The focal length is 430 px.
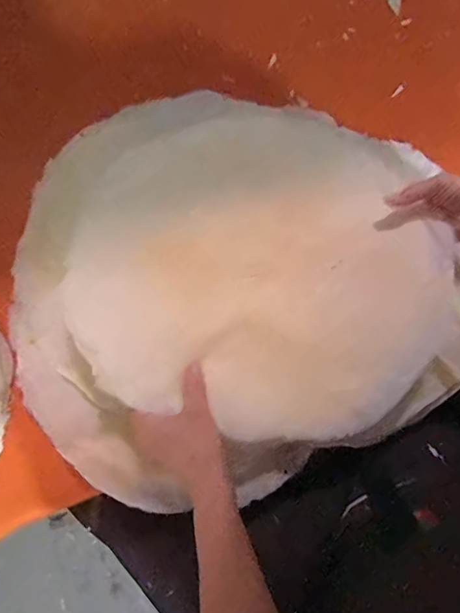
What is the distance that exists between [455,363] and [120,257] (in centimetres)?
37.1

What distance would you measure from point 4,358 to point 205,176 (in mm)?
286

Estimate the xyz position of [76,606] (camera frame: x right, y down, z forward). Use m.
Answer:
(-0.316, 0.620, 0.874)

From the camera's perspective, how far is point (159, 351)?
41.8 centimetres

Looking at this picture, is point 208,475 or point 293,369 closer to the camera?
point 208,475

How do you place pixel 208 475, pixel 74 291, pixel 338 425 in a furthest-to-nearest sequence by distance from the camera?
pixel 74 291, pixel 338 425, pixel 208 475

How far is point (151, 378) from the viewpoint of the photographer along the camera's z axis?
40.2cm

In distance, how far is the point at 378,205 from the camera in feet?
1.536

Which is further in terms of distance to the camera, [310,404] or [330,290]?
[330,290]

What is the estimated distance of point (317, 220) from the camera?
47.5 centimetres

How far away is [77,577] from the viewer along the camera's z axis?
888mm

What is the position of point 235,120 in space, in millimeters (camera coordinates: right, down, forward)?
(8, -224, 538)

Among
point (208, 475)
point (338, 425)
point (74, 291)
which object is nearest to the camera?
point (208, 475)

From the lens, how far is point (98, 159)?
1.694ft

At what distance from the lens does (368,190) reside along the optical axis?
48.1cm

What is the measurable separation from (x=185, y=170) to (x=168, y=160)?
0.081 feet

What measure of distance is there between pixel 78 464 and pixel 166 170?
1.083 feet

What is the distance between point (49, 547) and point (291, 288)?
2.673 feet

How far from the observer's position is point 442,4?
632 millimetres

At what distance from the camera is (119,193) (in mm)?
501

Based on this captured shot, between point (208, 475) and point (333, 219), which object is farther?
point (333, 219)

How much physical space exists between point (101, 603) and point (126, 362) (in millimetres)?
753

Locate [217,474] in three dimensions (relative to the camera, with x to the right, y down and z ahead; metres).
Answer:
(-0.010, 0.140, 0.352)
